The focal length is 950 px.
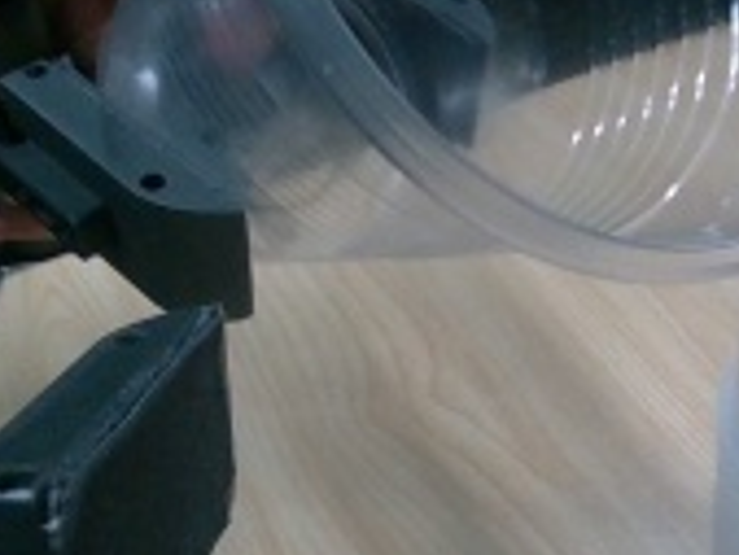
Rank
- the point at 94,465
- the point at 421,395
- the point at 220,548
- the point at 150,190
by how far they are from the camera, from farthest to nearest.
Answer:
the point at 421,395 > the point at 220,548 > the point at 150,190 > the point at 94,465

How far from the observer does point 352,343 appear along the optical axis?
38.9 cm

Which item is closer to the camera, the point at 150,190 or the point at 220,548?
the point at 150,190

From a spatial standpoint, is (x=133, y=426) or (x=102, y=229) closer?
(x=133, y=426)

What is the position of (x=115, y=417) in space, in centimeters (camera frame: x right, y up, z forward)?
(-1.9, -1.1, 7.4)

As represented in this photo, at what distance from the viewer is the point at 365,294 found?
41.5cm

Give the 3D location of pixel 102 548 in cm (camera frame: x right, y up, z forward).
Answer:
(-1.9, -1.9, 6.9)

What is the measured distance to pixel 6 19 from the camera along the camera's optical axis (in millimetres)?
186

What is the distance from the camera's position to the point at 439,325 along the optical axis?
38.9 cm

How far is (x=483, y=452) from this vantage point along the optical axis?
0.33 m

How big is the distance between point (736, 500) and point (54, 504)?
17.0cm

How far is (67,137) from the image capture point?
0.419 ft

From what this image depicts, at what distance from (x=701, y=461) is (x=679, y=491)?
1.5cm

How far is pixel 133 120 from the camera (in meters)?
0.13

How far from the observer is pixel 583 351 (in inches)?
14.13

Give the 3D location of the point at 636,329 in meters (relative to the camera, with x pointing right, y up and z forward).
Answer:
(0.105, -0.020, 0.362)

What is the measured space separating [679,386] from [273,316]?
6.86 inches

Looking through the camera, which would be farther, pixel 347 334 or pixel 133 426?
pixel 347 334

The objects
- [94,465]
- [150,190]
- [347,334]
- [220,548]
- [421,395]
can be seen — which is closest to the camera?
[94,465]

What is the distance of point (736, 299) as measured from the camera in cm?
36.5

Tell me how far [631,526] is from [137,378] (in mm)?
242
